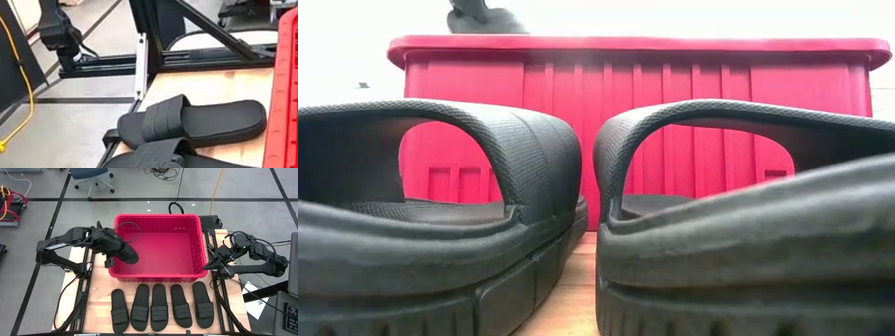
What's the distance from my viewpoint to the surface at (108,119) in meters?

2.19 metres.

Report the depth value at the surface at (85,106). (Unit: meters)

2.38 metres.

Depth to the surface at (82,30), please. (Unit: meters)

3.37 metres.

